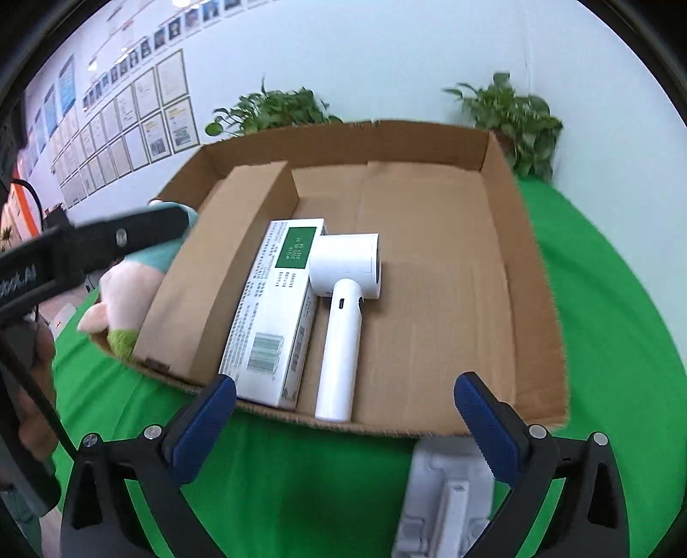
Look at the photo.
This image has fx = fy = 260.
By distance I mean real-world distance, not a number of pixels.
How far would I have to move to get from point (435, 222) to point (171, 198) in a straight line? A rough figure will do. 34 cm.
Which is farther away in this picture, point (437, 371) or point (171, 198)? Point (171, 198).
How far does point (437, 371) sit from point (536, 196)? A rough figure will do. 64 cm.
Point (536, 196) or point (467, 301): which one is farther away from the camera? Point (536, 196).
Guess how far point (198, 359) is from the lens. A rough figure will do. 16 cm.
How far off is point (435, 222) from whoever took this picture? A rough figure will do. 25 cm.
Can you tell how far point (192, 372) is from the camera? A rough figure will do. 15 cm.
